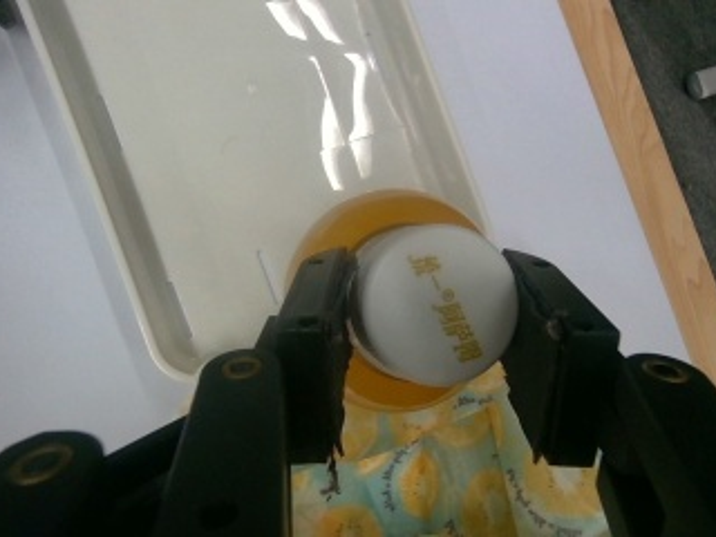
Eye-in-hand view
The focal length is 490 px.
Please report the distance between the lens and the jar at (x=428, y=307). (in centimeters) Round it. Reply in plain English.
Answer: The camera sees the jar at (x=428, y=307) at a depth of 9 centimeters.
